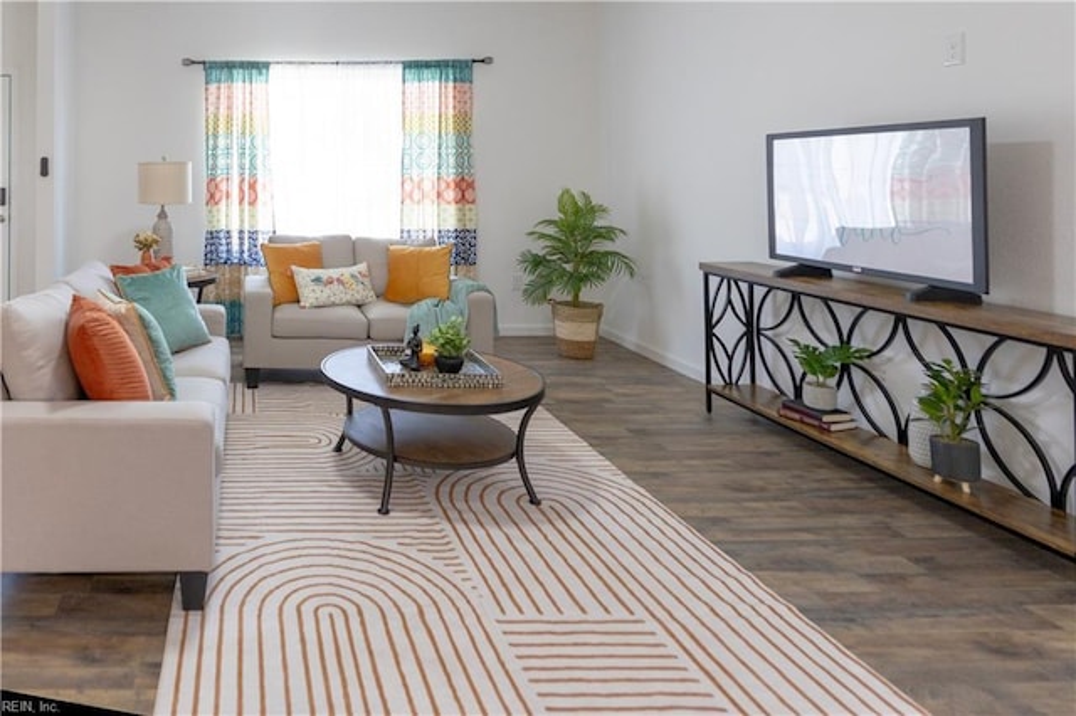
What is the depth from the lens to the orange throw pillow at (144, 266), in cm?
420.7
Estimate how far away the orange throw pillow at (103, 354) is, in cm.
241.0
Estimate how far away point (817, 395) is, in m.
3.830
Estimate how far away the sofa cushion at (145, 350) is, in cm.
277.7
